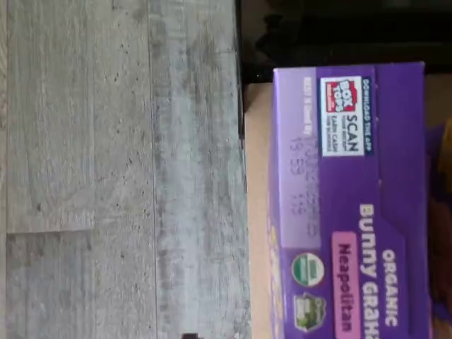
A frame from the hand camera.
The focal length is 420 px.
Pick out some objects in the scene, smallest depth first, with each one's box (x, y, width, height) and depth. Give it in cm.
1. purple cracker box: [268, 63, 163, 276], 12.9 cm
2. cardboard box: [245, 75, 207, 264], 32.9 cm

